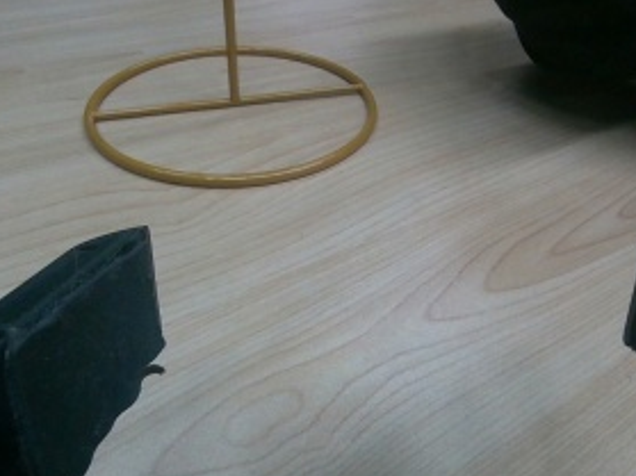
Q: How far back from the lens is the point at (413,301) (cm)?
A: Maybe 18 cm.
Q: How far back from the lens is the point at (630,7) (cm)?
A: Maybe 24 cm.
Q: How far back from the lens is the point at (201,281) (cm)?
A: Maybe 19 cm.
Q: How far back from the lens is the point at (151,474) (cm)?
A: Maybe 13 cm.
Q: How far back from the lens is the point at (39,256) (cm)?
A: Maybe 19 cm.
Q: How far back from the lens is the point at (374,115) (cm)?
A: Maybe 28 cm.
